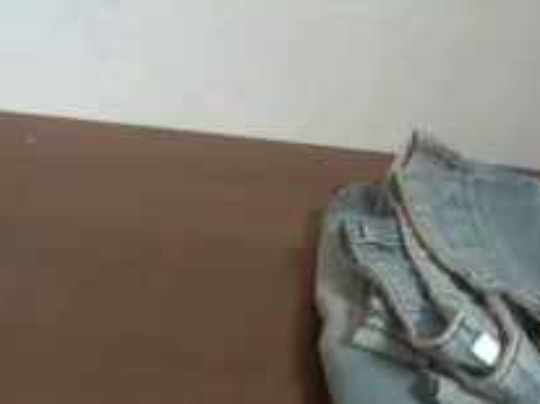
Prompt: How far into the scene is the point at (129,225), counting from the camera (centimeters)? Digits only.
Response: 48.5

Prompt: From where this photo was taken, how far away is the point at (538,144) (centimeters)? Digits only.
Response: 63.5

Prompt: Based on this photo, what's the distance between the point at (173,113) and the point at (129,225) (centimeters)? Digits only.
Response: 15.5

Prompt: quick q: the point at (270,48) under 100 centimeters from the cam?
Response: yes

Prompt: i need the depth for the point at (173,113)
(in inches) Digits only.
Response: 24.4

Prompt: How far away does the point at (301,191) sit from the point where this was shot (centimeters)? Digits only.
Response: 55.5

